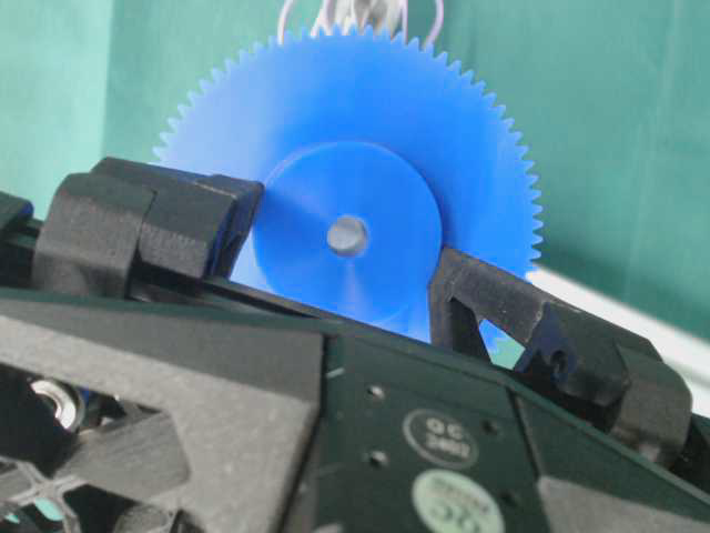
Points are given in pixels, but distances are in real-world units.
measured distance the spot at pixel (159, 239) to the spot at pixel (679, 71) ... 25.8 cm
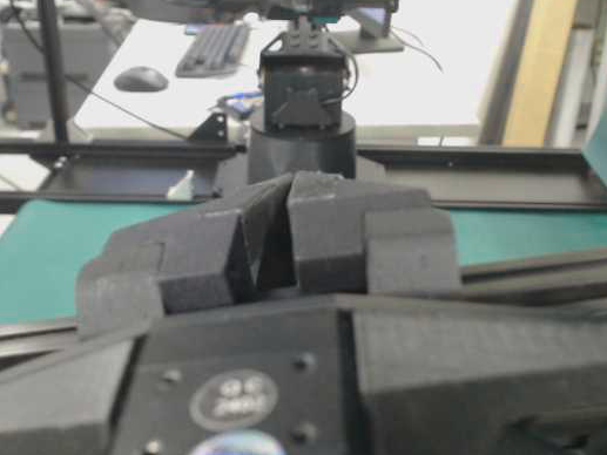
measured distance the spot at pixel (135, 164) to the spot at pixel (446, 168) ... 33.9 cm
